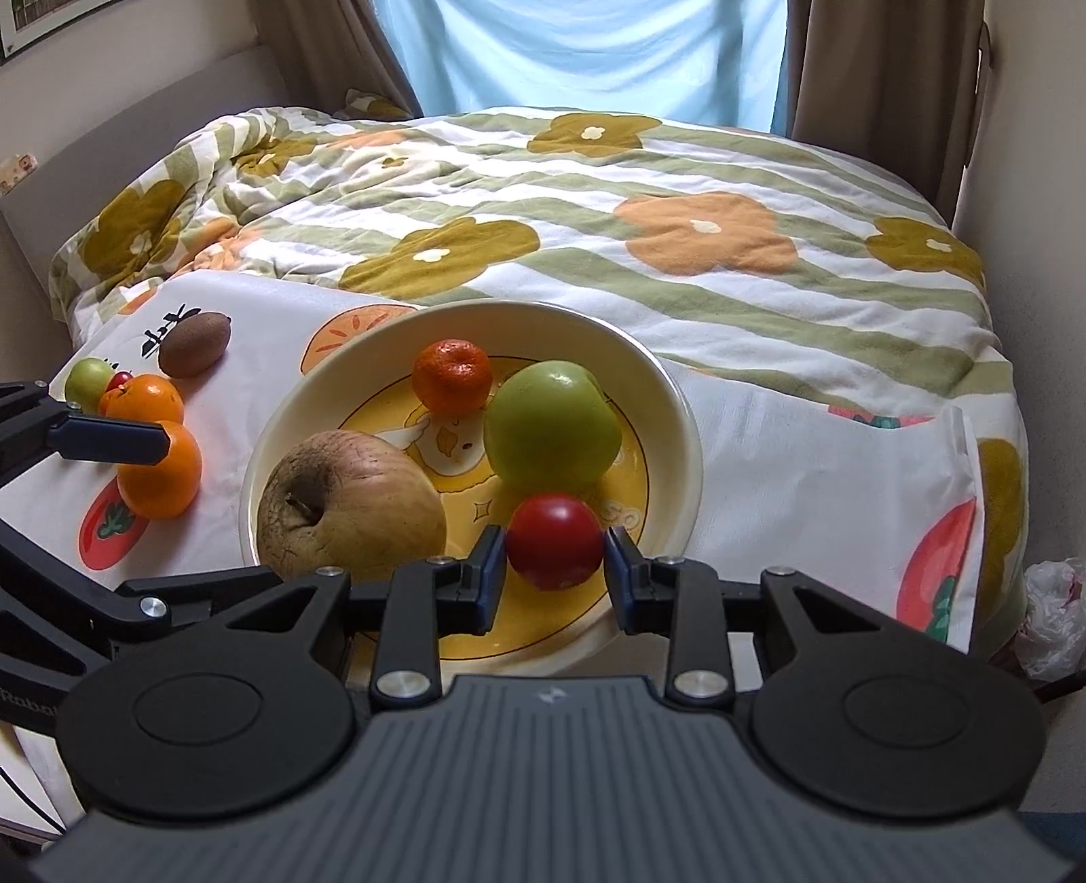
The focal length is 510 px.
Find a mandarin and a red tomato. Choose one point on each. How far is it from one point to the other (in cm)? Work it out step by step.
Mandarin: pixel (451, 377), depth ~ 23.1 cm
Red tomato: pixel (554, 539), depth ~ 13.4 cm
Gap in the image plane ~ 6.9 cm
Depth gap = 23.1 - 13.4 = 9.7 cm
Distance = sqrt(gap in the image plane**2 + depth gap**2) = sqrt(6.9**2 + 9.7**2) = 11.9 cm
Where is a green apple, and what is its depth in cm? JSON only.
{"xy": [552, 424], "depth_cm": 18.6}
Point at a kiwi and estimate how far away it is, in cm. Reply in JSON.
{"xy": [195, 343], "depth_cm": 29.5}
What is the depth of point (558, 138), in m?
0.999
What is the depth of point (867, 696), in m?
0.048
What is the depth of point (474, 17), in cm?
119.3
